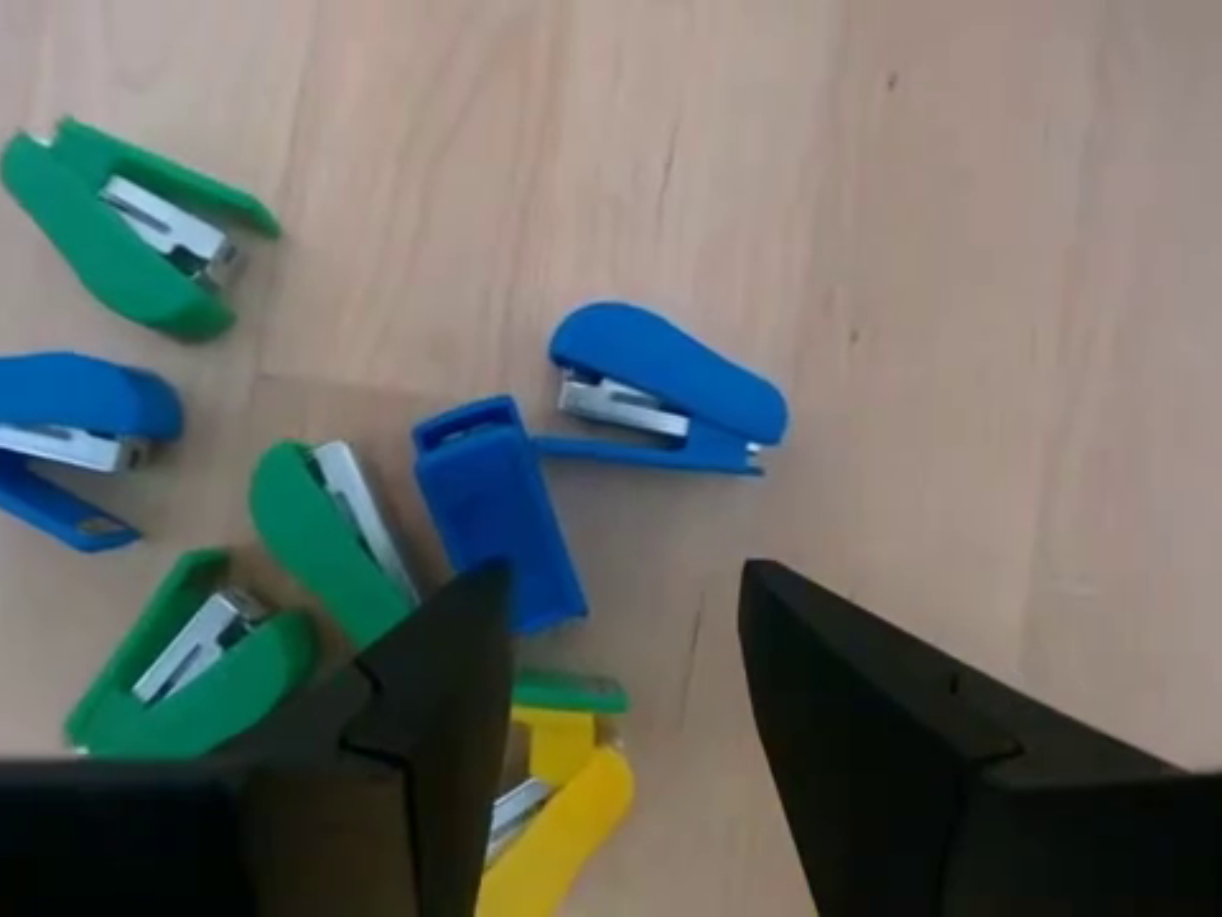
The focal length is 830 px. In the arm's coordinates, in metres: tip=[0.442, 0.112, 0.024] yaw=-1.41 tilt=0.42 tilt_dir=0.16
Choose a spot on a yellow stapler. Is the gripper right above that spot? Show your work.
Yellow stapler: pixel (561, 796)
Going straight down, the gripper lands at: (620, 578)
Offset right in the picture ≈ -0.010 m
Offset up in the picture ≈ -0.033 m
Picture right, in the arm's axes = (cos(yaw), sin(yaw)) = (cos(-1.41), sin(-1.41)) = (0.160, -0.987)
Picture up, in the arm's axes = (-sin(yaw), cos(yaw)) = (0.987, 0.160)
Move = offset right × picture right + offset up × picture up = -0.010 × (0.160, -0.987) + (-0.033) × (0.987, 0.160) = (-0.034, 0.005) m
Goal = tip + move = (0.442, 0.112) + (-0.034, 0.005) = (0.408, 0.117) m
Distance to move = √((-0.034)² + 0.005²) = 0.034 m
Lined up (within 0.02 m)? 0.034 ≥ 0.02, so no
